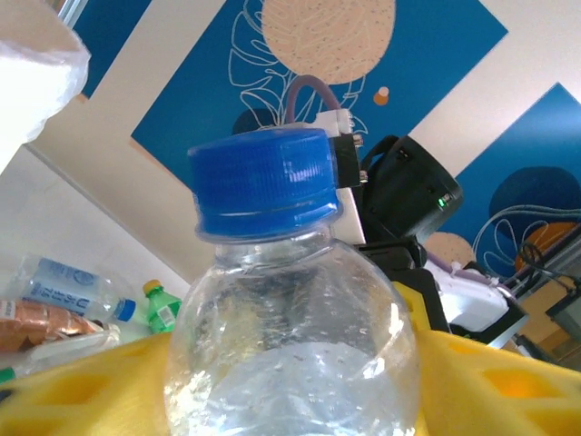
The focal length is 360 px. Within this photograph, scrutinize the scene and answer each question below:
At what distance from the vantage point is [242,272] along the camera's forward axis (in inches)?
3.07

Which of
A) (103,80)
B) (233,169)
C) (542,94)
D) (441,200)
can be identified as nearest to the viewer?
(233,169)

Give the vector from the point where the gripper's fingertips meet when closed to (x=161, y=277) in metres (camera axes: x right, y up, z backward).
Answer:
(-0.252, -0.081, -0.593)

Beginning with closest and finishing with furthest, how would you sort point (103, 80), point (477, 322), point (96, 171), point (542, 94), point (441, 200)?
point (441, 200), point (477, 322), point (542, 94), point (103, 80), point (96, 171)

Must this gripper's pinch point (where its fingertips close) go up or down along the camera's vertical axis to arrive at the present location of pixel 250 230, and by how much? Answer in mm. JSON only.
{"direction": "up", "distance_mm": 32}

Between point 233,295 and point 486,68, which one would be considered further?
point 486,68

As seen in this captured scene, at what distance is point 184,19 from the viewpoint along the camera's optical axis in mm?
671

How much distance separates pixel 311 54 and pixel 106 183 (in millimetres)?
513

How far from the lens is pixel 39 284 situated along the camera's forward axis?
446 mm

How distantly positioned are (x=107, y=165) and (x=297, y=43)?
0.47 metres

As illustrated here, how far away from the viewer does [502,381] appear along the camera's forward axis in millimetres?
68

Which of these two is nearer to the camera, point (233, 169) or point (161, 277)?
point (233, 169)

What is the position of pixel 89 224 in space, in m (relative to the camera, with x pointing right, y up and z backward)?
(-0.373, -0.014, -0.656)

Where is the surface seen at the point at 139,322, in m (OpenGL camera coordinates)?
(-0.243, -0.167, -0.568)

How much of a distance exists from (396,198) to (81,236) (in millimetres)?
584

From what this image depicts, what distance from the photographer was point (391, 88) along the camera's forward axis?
654 millimetres

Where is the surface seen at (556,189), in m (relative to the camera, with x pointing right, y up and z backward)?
(0.498, 0.053, -0.664)

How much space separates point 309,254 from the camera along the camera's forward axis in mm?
78

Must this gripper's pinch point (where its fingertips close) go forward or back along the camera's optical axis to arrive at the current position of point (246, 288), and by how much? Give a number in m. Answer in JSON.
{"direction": "back", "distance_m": 0.018}

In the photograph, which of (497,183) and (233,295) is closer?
(233,295)

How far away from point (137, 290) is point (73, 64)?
1.281 feet

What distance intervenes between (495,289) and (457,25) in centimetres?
46.2

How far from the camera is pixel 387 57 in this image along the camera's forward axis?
64.1 centimetres

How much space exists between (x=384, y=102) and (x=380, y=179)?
47.3 centimetres

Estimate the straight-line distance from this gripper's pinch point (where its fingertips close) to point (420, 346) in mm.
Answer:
31

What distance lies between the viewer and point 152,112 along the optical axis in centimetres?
72.7

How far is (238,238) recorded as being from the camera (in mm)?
75
